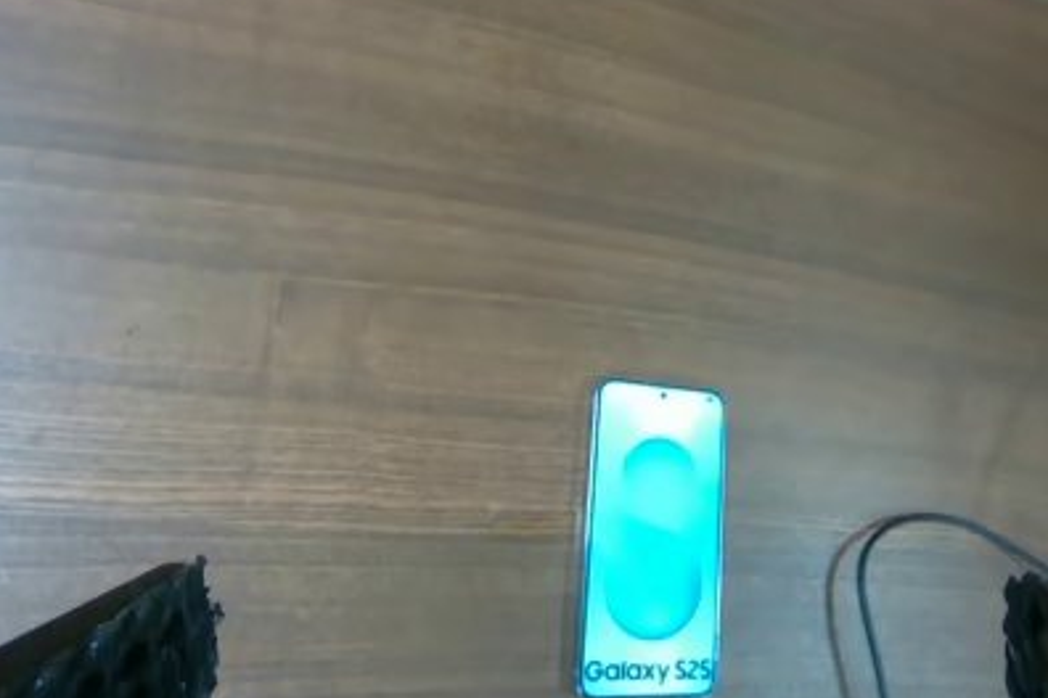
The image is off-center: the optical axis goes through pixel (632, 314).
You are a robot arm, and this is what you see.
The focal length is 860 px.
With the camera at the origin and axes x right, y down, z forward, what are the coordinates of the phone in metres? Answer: (0.008, 0.153, 0.395)
